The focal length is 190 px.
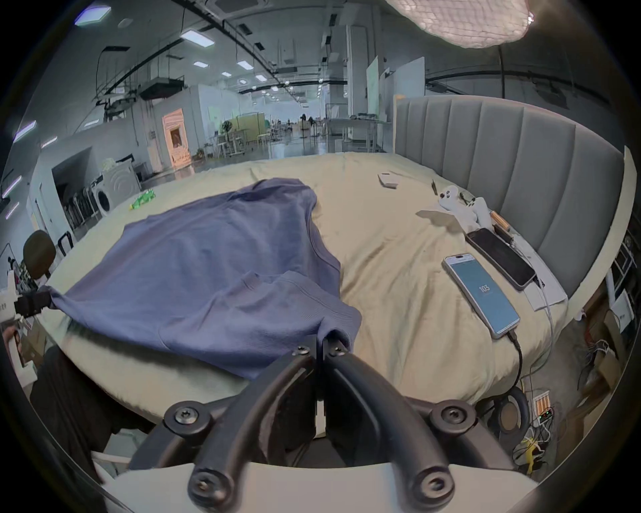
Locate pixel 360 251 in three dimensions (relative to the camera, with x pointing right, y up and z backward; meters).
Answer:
(0.062, 0.008, -0.294)

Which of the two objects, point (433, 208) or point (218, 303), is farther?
point (433, 208)

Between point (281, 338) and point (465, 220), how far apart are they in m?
0.432

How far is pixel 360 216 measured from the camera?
0.380 metres

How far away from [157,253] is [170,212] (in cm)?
23.0

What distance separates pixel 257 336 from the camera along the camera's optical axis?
0.152 meters

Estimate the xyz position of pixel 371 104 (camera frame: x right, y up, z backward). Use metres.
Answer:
(1.078, 3.203, -3.065)

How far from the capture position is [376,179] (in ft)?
1.875

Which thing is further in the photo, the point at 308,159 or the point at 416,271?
the point at 308,159

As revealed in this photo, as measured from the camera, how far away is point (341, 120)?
2.536 meters

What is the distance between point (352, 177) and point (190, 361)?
2.076ft

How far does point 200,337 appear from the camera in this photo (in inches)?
5.91

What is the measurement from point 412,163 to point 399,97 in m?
0.464

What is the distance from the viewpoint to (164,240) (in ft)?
1.136

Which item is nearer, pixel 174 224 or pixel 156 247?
pixel 156 247

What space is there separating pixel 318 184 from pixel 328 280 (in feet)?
1.264

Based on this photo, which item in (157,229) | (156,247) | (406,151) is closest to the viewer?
(156,247)

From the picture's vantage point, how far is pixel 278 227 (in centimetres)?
35.1

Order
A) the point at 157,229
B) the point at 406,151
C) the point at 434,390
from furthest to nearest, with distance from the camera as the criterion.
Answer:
the point at 406,151
the point at 157,229
the point at 434,390

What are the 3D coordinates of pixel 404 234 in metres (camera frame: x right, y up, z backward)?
(0.154, 0.040, -0.326)

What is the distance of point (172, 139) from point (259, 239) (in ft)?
26.629

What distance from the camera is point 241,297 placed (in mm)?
197

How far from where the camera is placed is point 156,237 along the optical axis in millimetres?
360
